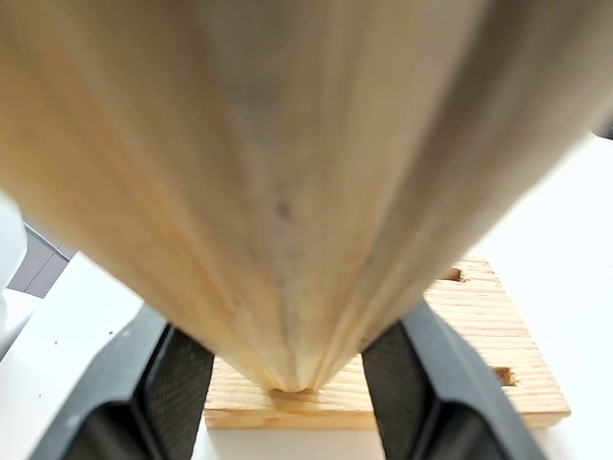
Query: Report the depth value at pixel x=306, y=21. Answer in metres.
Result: 0.033 metres
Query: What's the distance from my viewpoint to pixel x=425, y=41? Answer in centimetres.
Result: 3.5 centimetres
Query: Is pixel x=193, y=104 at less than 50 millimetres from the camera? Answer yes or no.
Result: yes
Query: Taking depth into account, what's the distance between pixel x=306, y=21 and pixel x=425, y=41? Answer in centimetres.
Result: 1.4 centimetres
